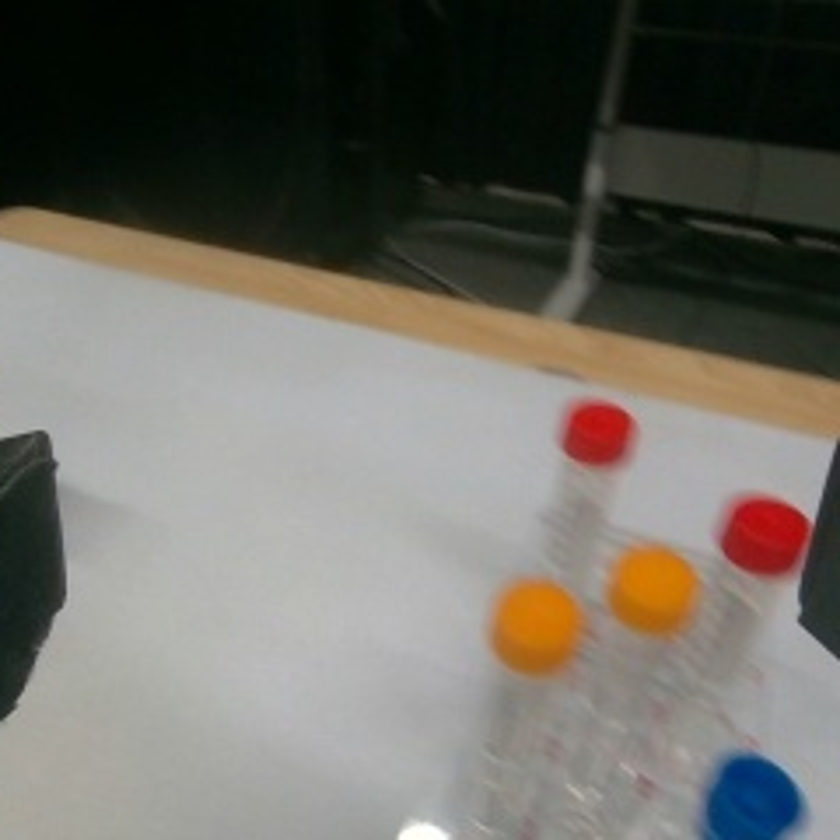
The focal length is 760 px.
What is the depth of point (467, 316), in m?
0.56
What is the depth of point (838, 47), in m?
1.57
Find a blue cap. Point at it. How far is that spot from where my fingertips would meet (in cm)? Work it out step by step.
Where the fingertips would meet: pixel (412, 476), depth ≈ 11.2 cm
Blue cap: pixel (743, 799), depth ≈ 14.5 cm
Forward = object depth - fingertip depth = 14.5 - 11.2 = 3.3 cm
Right of the fingertips ≈ 6.7 cm
Down from the fingertips ≈ 6.5 cm
Distance = √(forward² + right² + down²) = √(3.3² + 6.7² + 6.5²) = 9.9 cm
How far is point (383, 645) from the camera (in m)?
0.31
